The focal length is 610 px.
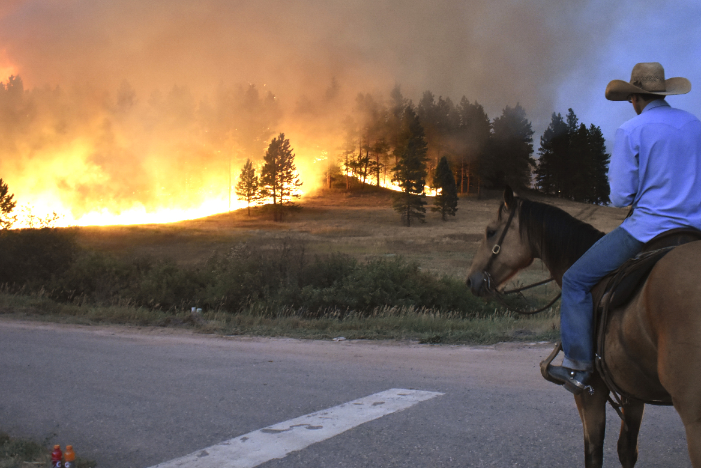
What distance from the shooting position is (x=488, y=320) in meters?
16.3

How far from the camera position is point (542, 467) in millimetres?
4963

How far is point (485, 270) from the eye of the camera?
4.99 metres

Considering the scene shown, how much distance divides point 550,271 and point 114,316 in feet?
49.8

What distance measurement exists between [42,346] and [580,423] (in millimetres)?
10515

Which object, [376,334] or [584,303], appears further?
[376,334]

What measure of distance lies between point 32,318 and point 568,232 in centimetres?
1739

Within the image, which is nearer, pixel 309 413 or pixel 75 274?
pixel 309 413

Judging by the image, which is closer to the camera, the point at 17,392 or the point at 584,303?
the point at 584,303

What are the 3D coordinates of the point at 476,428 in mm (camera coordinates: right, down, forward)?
(1260, 1947, 6064)

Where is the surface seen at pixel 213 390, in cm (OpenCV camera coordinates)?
(-184, 211, 827)

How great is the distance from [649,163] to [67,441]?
237 inches

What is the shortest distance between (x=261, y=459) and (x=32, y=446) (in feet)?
7.79

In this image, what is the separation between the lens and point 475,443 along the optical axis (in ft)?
18.4

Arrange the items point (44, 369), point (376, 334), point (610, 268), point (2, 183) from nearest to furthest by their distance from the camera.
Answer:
1. point (610, 268)
2. point (44, 369)
3. point (376, 334)
4. point (2, 183)

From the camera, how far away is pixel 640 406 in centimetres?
398

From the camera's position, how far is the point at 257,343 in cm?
1323

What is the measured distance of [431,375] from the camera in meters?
8.99

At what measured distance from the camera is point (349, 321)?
1615cm

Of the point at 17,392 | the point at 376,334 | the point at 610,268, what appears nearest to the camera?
the point at 610,268

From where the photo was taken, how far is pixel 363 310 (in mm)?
18886

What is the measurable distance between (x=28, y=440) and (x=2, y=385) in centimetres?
333

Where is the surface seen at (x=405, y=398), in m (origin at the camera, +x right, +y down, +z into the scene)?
(0.68, 2.01, 7.44)
